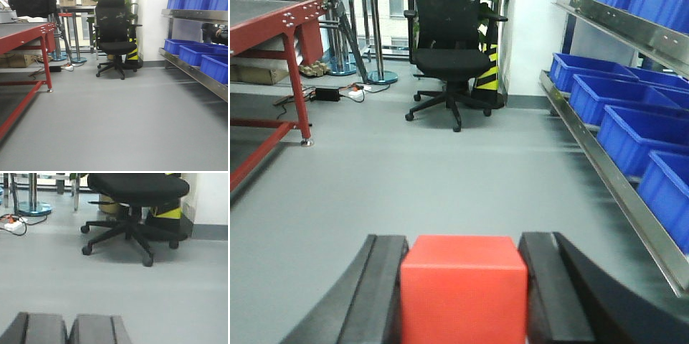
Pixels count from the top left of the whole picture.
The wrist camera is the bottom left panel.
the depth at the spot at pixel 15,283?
6.8ft
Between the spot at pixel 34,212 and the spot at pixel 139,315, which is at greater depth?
The spot at pixel 34,212
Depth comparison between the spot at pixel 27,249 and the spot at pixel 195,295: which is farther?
The spot at pixel 27,249
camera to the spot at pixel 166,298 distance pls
6.8ft
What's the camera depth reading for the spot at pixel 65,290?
6.8ft
